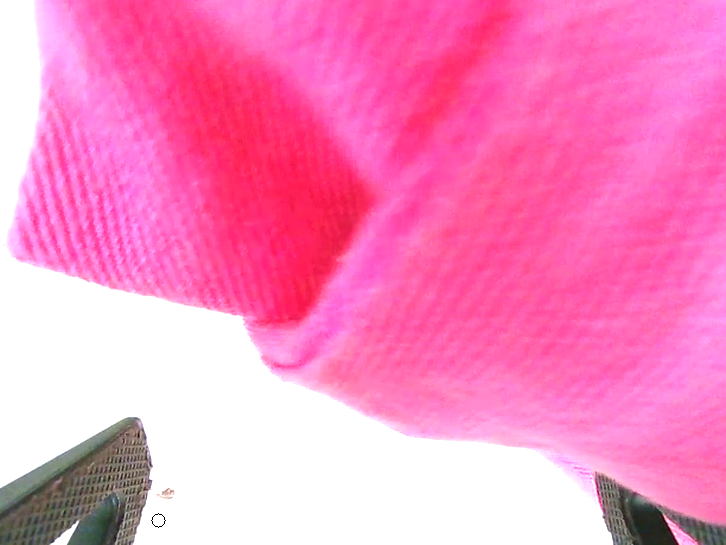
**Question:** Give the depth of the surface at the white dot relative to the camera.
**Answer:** Roughly 0.209m.

